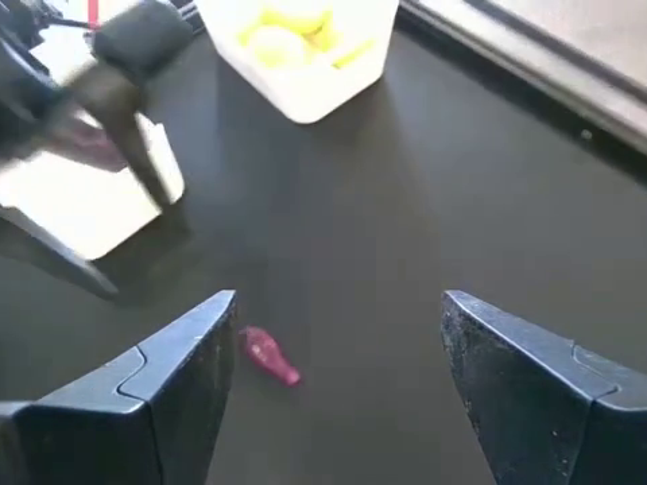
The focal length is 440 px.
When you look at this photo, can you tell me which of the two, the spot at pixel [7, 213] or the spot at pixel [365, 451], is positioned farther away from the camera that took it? The spot at pixel [365, 451] is farther.
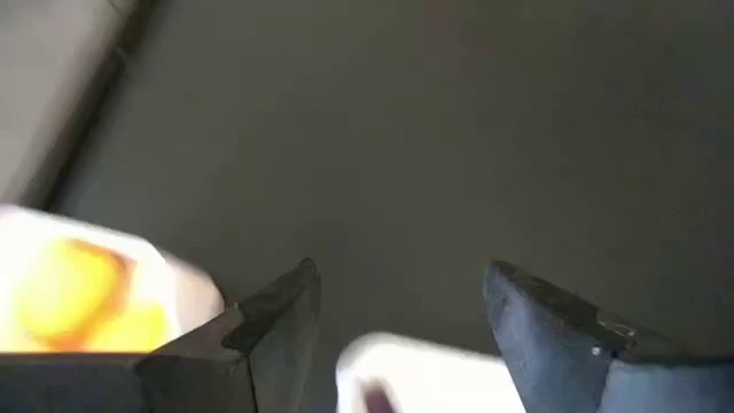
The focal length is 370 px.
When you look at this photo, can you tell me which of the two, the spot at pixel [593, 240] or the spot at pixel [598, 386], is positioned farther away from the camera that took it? The spot at pixel [593, 240] is farther.
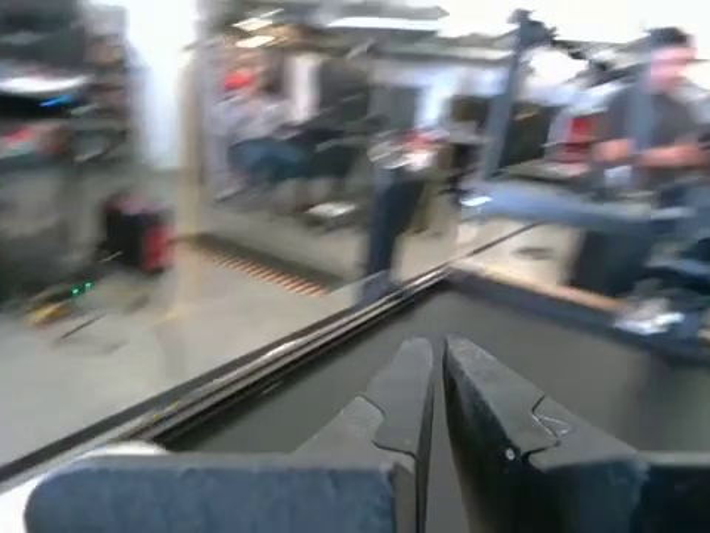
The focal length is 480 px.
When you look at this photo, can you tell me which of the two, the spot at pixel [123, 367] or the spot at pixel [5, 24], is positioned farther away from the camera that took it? The spot at pixel [5, 24] is farther.
